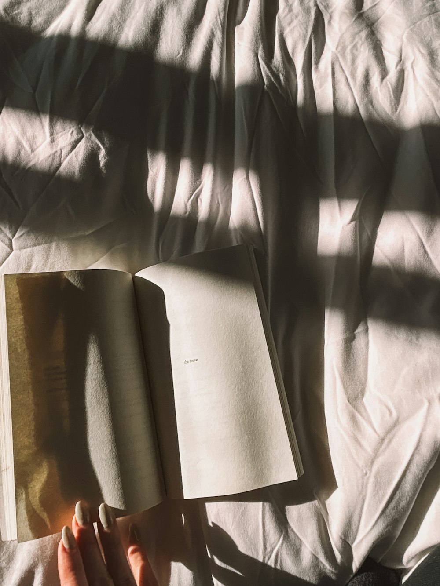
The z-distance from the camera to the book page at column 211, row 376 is 62.1 centimetres.
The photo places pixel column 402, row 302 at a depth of 64.2 centimetres.
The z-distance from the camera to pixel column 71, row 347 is 61.0 centimetres.
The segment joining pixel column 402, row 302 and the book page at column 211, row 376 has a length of 17.4 centimetres.
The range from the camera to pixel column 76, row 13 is 69.2 centimetres.
